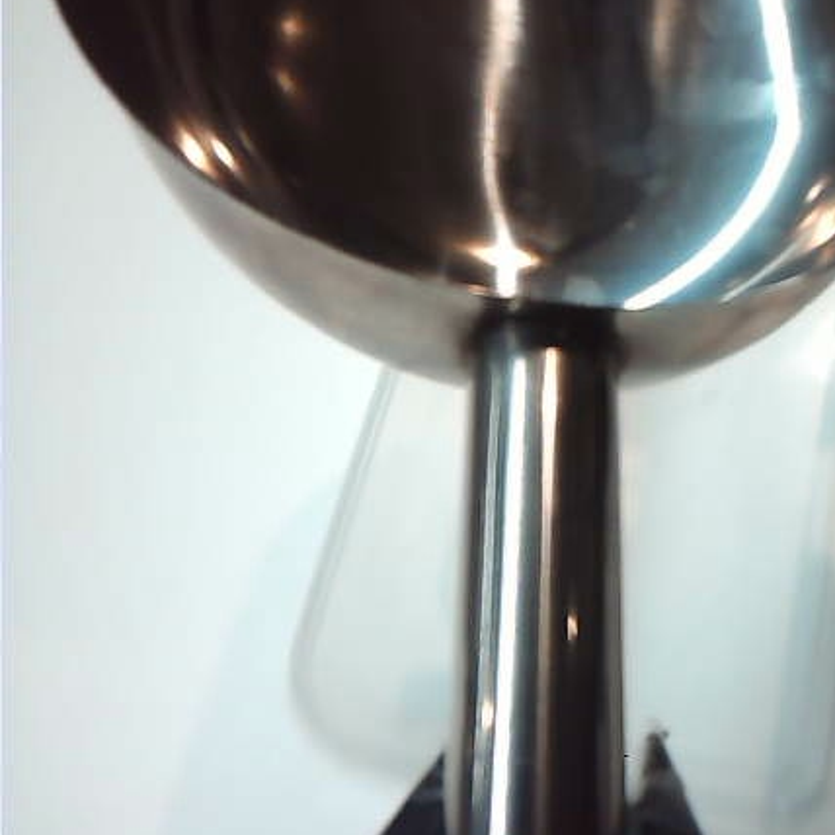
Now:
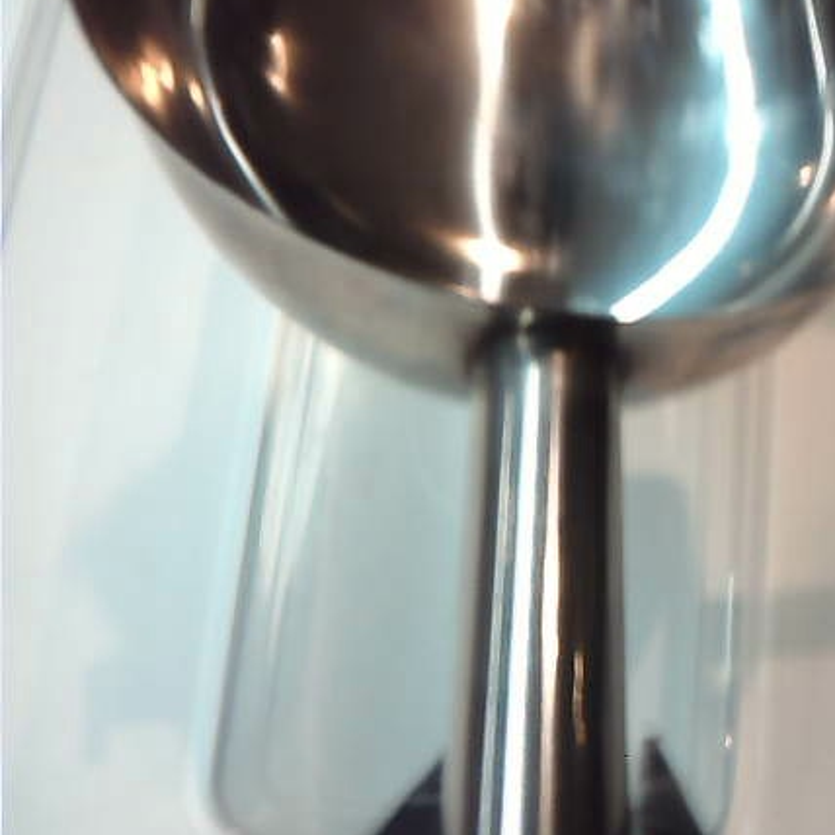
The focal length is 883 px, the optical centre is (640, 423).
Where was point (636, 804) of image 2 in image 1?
on the gripper
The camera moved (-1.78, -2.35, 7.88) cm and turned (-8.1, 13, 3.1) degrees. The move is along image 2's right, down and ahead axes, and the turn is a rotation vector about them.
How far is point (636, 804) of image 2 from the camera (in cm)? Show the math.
Same point in image 1: it moves with the camera, so can't triangulate
Depth by eye ≈ 8.5 cm
